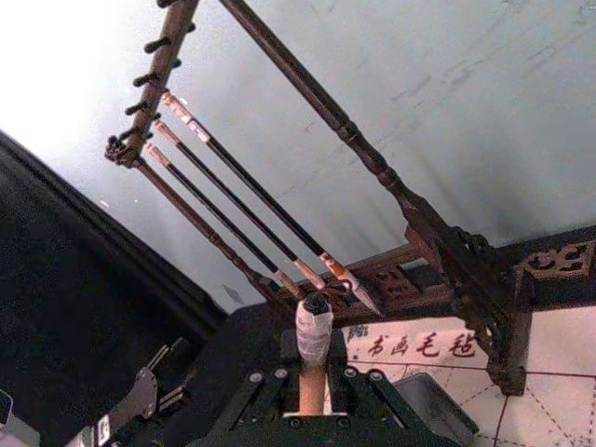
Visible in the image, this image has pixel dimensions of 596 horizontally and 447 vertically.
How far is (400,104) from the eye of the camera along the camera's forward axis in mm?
327

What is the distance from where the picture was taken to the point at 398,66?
0.303 meters

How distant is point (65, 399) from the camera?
2.778ft

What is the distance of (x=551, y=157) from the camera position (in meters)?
0.289

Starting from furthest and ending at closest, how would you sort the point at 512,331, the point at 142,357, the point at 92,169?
the point at 142,357
the point at 92,169
the point at 512,331

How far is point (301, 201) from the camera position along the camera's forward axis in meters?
0.508

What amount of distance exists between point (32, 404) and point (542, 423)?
3.251 ft

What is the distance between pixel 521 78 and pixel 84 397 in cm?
103.9

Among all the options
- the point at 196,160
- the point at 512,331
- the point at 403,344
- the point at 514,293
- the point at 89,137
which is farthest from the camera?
the point at 89,137

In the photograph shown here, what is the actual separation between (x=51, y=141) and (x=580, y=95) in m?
0.983

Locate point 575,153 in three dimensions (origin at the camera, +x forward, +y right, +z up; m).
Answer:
(0.277, 0.213, 0.054)

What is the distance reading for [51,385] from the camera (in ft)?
2.765

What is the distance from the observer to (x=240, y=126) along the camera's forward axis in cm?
46.3

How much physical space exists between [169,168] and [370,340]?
285 millimetres

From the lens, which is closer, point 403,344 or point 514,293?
point 514,293

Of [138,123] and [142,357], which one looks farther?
[142,357]

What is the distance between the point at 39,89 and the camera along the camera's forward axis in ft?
2.292

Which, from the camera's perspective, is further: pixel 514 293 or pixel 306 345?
pixel 514 293

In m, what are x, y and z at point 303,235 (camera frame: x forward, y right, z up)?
(0.315, 0.006, -0.010)

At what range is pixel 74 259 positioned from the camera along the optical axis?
37.57 inches

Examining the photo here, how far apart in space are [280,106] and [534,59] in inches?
9.43

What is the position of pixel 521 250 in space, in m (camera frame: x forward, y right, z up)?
(0.343, 0.213, -0.025)

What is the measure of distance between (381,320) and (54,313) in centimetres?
84.3
